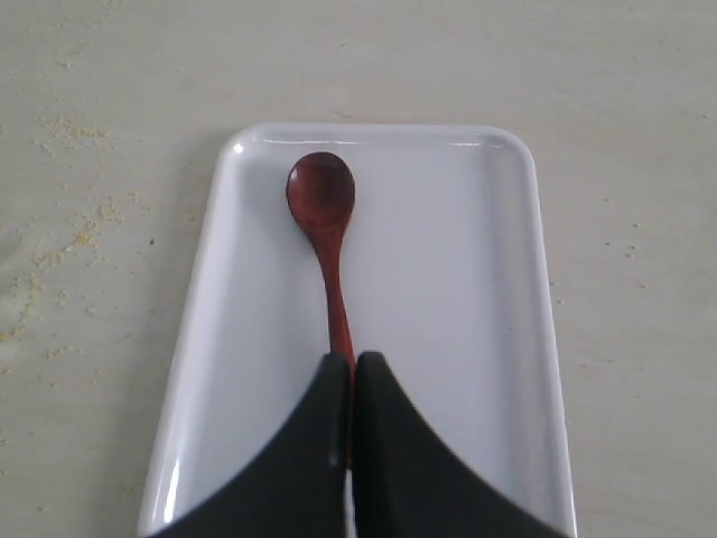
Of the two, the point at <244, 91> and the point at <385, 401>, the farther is the point at <244, 91>.
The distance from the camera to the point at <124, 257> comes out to 33.4 cm.
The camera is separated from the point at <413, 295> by 31.4 cm.
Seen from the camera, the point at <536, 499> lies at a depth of 26.2 cm.
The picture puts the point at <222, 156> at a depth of 35.8 cm.
